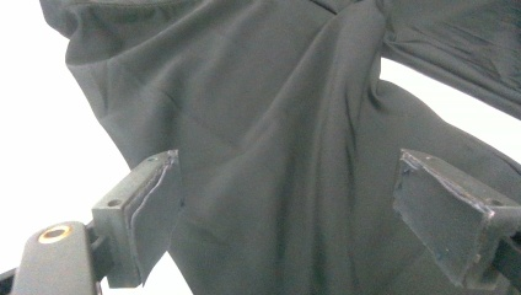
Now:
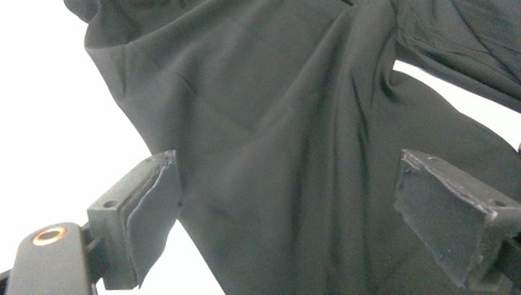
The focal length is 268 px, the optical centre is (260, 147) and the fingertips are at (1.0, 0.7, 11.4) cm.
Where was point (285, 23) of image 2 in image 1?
[271, 35]
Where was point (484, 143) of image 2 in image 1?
[471, 152]
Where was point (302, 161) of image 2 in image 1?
[288, 175]
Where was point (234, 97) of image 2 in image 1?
[218, 112]
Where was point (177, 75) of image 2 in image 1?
[160, 91]
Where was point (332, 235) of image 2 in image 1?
[317, 251]
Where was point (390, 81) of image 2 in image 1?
[376, 91]
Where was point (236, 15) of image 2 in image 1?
[221, 27]
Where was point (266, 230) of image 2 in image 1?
[250, 249]
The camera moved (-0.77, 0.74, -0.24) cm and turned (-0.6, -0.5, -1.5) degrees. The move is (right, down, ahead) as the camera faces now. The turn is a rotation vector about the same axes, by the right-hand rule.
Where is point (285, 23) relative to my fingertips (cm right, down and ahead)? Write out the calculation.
In image 1: (271, 35)
Lens distortion: small
Corrected for the turn = (271, 35) rotated by (0.6, 0.5, 1.5) degrees = (276, 32)
Shift in x = 276 − 285 = -9 px, too small to triangulate
Depth by eye ≈ 21.2 cm
Right of the camera = (x − centre x) × depth / focal length = (285 − 260) × 21.2 / 268 = 2.0 cm
Down from the camera = (y − centre y) × depth / focal length = (23 − 147) × 21.2 / 268 = -9.8 cm
From the fingertips = (right, down, depth) − fingertips = (2.0, -9.8, 21.2) − (1.0, 0.7, 11.4) = (1.0, -10.5, 9.8) cm
Between the fingers? no
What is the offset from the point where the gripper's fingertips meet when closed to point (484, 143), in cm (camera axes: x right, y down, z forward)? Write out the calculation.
In image 1: (471, 152)
Lens distortion: small
Corrected for the turn = (471, 152) rotated by (0.6, 0.5, 1.5) degrees = (475, 155)
Shift in y = 155 − 143 = 12 px
Pixels from centre = 155 − 147 = 8 px
Depth = (focal length × move down − pixels from centre × move ahead) / shift = (268 × 0.74 − 8 × (-0.24)) / 12 = (198.32 − (-1.92)) / 12 = 200.24 / 12 = 16.7 cm
Right of the camera ≈ 14.1 cm
Down from the camera ≈ -0.3 cm
From the fingertips = (right, down, depth) − fingertips = (14.1, -0.3, 16.7) − (1.0, 0.7, 11.4) = (13.1, -1.0, 5.3) cm
Between the fingers? no
